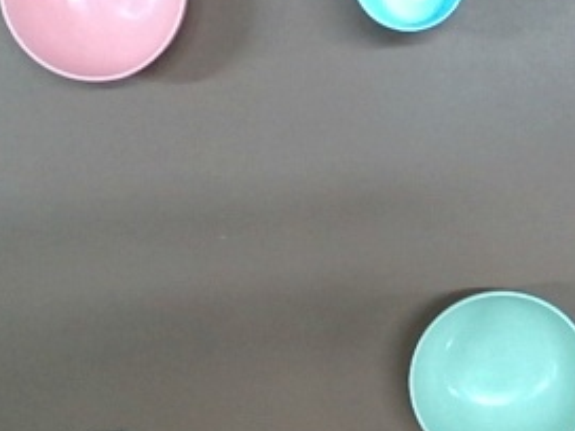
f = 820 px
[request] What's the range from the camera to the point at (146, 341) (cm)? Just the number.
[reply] 68.7
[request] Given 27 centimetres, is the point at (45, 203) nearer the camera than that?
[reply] no
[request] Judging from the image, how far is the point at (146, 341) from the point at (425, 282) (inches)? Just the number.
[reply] 8.9
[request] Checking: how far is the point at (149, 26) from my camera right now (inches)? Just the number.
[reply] 24.9
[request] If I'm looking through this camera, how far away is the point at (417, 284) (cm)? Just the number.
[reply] 64.0
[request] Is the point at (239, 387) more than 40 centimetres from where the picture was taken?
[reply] yes
